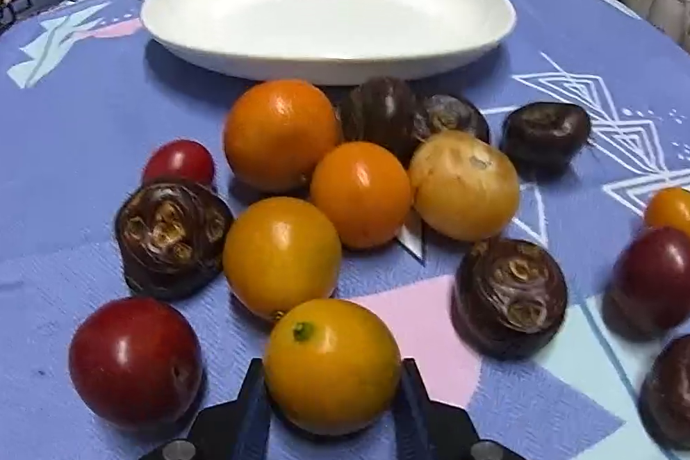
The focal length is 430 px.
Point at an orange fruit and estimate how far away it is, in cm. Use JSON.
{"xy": [281, 128], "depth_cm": 14.3}
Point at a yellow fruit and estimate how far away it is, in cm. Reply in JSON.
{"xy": [331, 360], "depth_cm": 9.9}
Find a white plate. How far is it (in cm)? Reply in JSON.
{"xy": [323, 14], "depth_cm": 27.3}
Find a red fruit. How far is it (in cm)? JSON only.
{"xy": [134, 356], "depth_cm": 9.9}
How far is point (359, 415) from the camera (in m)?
0.102
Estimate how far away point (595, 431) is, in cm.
11.2
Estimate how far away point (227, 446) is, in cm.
8.3
